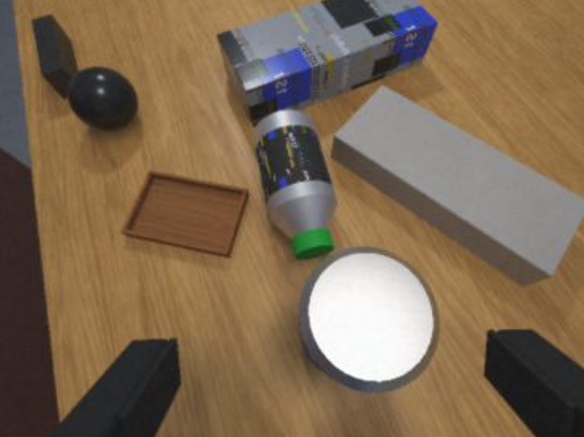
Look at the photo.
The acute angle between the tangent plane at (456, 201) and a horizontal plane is 1°.
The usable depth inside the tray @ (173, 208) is 8 millimetres.
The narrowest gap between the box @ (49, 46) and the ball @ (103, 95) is 30 millimetres.
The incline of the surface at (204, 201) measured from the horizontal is 0°.
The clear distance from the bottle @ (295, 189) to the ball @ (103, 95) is 118 millimetres.
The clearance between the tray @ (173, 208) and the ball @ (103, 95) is 54 millimetres.
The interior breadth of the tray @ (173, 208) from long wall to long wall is 54 millimetres.
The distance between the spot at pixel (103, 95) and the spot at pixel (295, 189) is 188 millimetres.
